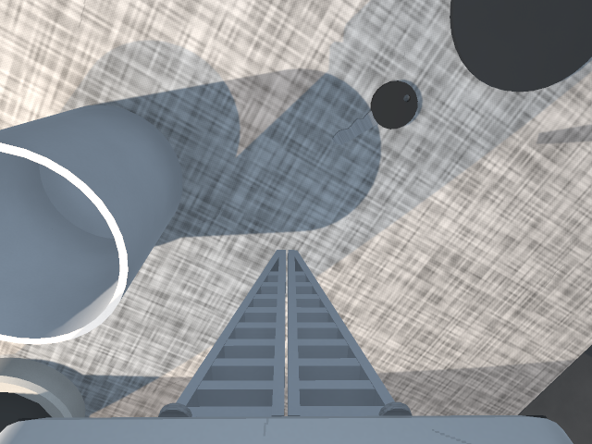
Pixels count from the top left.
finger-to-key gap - 13.0 cm
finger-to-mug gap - 16.8 cm
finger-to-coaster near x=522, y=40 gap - 18.4 cm
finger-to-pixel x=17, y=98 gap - 18.8 cm
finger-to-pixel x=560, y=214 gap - 21.7 cm
